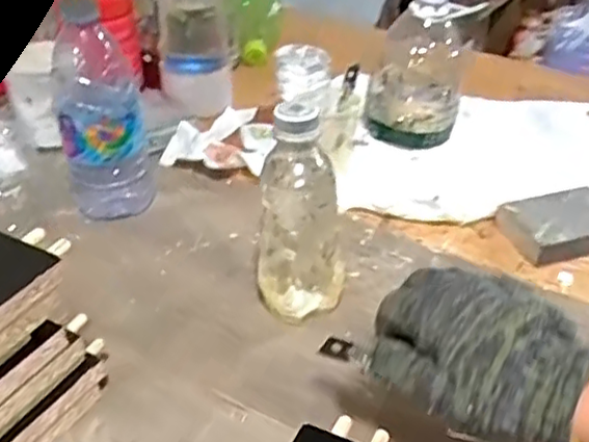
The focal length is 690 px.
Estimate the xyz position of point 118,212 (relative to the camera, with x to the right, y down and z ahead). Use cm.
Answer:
(-16.1, -0.8, 64.0)

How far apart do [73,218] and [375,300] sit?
287 mm

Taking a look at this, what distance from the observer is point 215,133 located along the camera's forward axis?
0.752 metres

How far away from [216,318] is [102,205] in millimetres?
188

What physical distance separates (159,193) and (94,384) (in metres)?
0.246

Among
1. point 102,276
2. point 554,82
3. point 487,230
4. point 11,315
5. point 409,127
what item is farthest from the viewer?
point 554,82

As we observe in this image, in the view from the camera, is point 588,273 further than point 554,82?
No

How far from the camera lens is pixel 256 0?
3.211 feet

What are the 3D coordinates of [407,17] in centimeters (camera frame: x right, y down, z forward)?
(11.7, -21.1, 70.7)

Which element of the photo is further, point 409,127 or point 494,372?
point 409,127

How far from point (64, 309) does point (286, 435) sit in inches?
6.29

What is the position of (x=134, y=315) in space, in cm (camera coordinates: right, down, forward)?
(-12.0, 7.1, 52.7)

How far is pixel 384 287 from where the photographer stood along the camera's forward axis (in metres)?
0.565

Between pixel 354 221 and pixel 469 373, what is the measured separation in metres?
0.302

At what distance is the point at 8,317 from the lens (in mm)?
373

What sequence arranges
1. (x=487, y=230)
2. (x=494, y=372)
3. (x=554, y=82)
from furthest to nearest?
(x=554, y=82) > (x=487, y=230) > (x=494, y=372)

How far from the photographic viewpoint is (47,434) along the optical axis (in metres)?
0.430

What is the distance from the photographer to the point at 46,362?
40.7cm

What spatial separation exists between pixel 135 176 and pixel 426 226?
10.51 inches

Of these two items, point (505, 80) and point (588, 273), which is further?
point (505, 80)

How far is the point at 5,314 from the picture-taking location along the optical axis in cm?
37.2

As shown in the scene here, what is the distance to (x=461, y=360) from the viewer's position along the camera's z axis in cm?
33.9

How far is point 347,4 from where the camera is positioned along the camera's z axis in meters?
1.576
